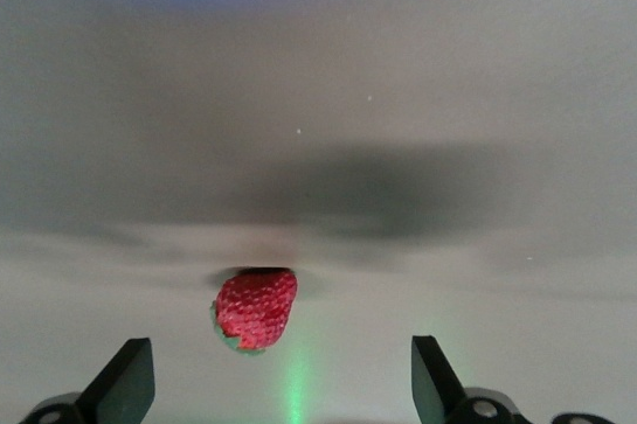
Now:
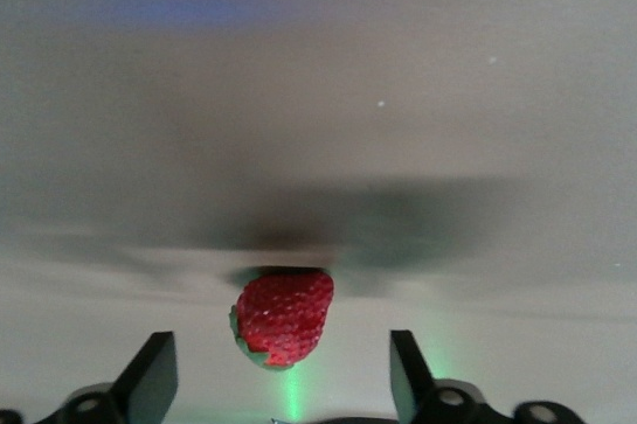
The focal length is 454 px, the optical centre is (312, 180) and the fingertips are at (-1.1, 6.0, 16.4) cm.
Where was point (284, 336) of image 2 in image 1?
[252, 323]
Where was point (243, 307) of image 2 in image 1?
[220, 300]
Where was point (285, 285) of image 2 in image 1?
[255, 282]
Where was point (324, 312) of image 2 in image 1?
[288, 304]
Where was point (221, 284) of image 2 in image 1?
[203, 284]
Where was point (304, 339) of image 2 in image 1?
[270, 325]
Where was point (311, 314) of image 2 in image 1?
[276, 305]
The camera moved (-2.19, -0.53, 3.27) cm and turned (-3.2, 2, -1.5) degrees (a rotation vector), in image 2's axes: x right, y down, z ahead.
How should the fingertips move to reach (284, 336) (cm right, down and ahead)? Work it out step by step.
Match in image 1: (252, 323)
Lens distortion: small
With the camera's turn undone = (252, 323) rotated by (3.2, -2, 1.5) degrees = (234, 294)
Shift in x = 234 − 284 = -50 px
Pixels from centre = 234 − 312 = -78 px
Depth = (focal length × move right − pixels from centre × move ahead) / shift = (454 × (-2.19) − (-78) × 3.27) / (-50) = (-994.26 − (-255.06)) / (-50) = -739.2 / (-50) = 14.8 cm
Right of the camera = (x − centre x) × depth / focal length = (284 − 312) × 14.8 / 454 = -0.9 cm
Down from the camera = (y − centre y) × depth / focal length = (336 − 180) × 14.8 / 454 = 5.1 cm
From the fingertips = (right, down, depth) − fingertips = (-0.9, 5.1, 14.8) − (-1.1, 6.0, 16.4) = (0.2, -0.9, -1.6) cm
Between the fingers? maybe
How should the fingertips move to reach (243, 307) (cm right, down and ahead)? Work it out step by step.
Match in image 1: (220, 300)
Lens distortion: small
With the camera's turn undone = (220, 300) rotated by (3.2, -2, 1.5) degrees = (202, 271)
Shift in x = 202 − 243 = -41 px
Pixels from centre = 202 − 312 = -110 px
Depth = (focal length × move right − pixels from centre × move ahead) / shift = (454 × (-2.19) − (-110) × 3.27) / (-41) = (-994.26 − (-359.7)) / (-41) = -634.56 / (-41) = 15.5 cm
Right of the camera = (x − centre x) × depth / focal length = (243 − 312) × 15.5 / 454 = -2.4 cm
Down from the camera = (y − centre y) × depth / focal length = (307 − 180) × 15.5 / 454 = 4.3 cm
From the fingertips = (right, down, depth) − fingertips = (-2.4, 4.3, 15.5) − (-1.1, 6.0, 16.4) = (-1.3, -1.7, -0.9) cm
Between the fingers? maybe
